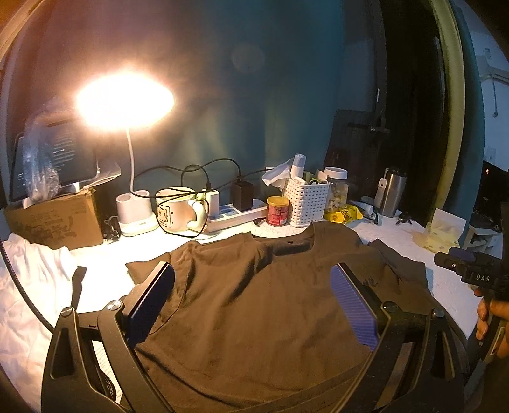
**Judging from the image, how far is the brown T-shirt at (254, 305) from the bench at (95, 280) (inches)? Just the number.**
11.3

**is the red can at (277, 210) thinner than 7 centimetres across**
yes

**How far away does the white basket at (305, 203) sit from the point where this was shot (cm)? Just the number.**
46.9

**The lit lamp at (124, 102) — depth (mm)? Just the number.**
244

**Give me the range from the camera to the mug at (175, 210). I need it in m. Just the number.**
0.412

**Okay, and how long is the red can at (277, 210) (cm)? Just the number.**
7.7

